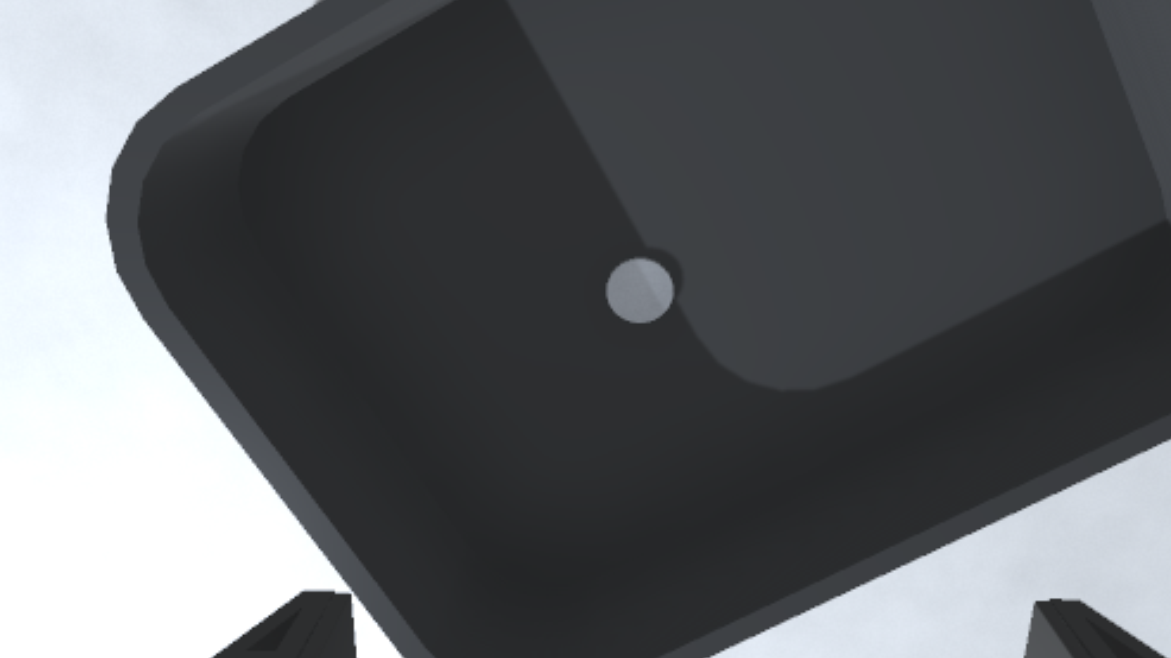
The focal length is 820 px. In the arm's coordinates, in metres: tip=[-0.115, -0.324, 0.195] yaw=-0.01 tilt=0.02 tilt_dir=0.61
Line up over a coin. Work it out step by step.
Coin: at (640, 290)
Spot straight below the gripper: (662, 349)
Offset right in the image ≈ -0.007 m
Offset up in the image ≈ 0.018 m
Image right, in the arm's axes = (cos(yaw), sin(yaw)) = (cos(-0.01), sin(-0.01)) = (1.000, -0.010)
Image up, in the arm's axes = (-sin(yaw), cos(yaw)) = (0.010, 1.000)
Move = offset right * image right + offset up * image up = -0.007 * (1.000, -0.010) + 0.018 * (0.010, 1.000) = (-0.007, 0.018) m
Target = tip + move = (-0.115, -0.324) + (-0.007, 0.018) = (-0.122, -0.306) m
Distance to move = sqrt((-0.007)^2 + 0.018^2) = 0.019 m
Already lined up (within 0.02 m)? 0.019 < 0.02, so yes
